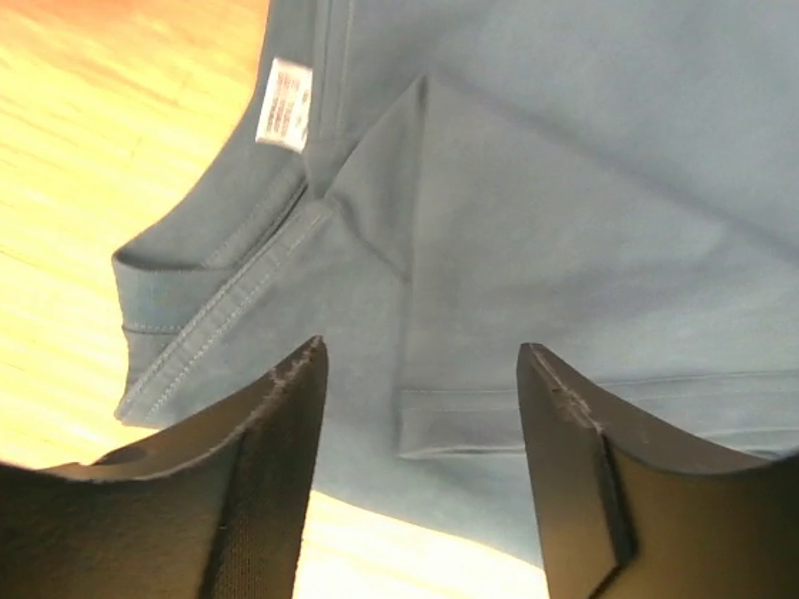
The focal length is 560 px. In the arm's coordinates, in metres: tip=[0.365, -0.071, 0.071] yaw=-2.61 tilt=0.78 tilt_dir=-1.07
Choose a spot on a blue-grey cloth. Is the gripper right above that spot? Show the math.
Blue-grey cloth: pixel (607, 153)
Where the gripper would land: (423, 321)
Gap right in the picture ≈ 0.067 m
Gap up in the picture ≈ 0.062 m
Picture right, in the arm's axes = (cos(yaw), sin(yaw)) = (cos(-2.61), sin(-2.61)) = (-0.862, -0.507)
Picture up, in the arm's axes = (-sin(yaw), cos(yaw)) = (0.507, -0.862)
Move = gap right * picture right + gap up * picture up = 0.067 * (-0.862, -0.507) + 0.062 * (0.507, -0.862) = (-0.026, -0.087) m
New position = tip + move = (0.365, -0.071) + (-0.026, -0.087) = (0.339, -0.158) m
Length of the move = sqrt((-0.026)^2 + (-0.087)^2) = 0.091 m
Lined up (within 0.02 m)? 0.091 >= 0.02, so no
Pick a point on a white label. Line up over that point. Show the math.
White label: pixel (287, 99)
Where the gripper would land: (423, 321)
Gap right in the picture ≈ -0.048 m
Gap up in the picture ≈ 0.079 m
Picture right, in the arm's axes = (cos(yaw), sin(yaw)) = (cos(-2.61), sin(-2.61)) = (-0.862, -0.507)
Picture up, in the arm's axes = (-sin(yaw), cos(yaw)) = (0.507, -0.862)
Move = gap right * picture right + gap up * picture up = -0.048 * (-0.862, -0.507) + 0.079 * (0.507, -0.862) = (0.081, -0.044) m
New position = tip + move = (0.365, -0.071) + (0.081, -0.044) = (0.446, -0.115) m
Length of the move = sqrt(0.081^2 + (-0.044)^2) = 0.092 m
Lined up before the move (within 0.02 m)? 0.092 >= 0.02, so no
